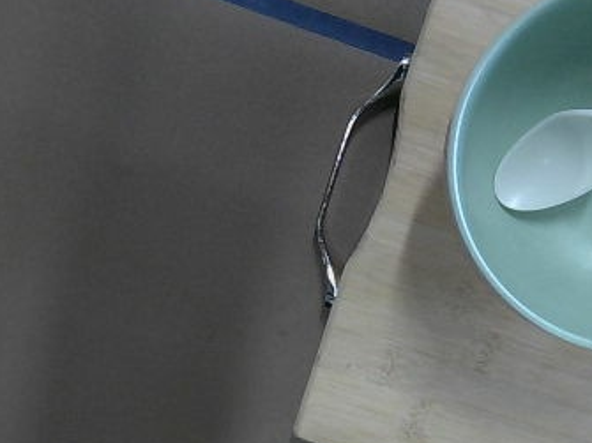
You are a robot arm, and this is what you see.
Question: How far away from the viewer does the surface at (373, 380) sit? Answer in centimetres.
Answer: 35.5 centimetres.

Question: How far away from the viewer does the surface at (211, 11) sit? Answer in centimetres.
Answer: 37.6 centimetres.

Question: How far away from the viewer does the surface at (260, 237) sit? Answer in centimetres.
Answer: 37.0 centimetres.

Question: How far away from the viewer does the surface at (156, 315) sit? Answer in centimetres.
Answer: 37.3 centimetres.

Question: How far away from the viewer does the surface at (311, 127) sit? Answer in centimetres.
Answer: 37.0 centimetres.

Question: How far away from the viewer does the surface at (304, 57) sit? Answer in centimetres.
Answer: 37.2 centimetres.

